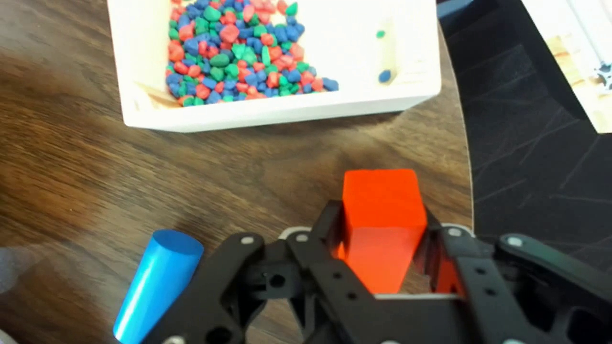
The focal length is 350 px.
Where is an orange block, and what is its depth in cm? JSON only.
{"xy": [384, 200], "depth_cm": 14.4}
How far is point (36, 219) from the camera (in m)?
0.22
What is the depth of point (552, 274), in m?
0.11
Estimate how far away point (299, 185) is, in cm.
21.0
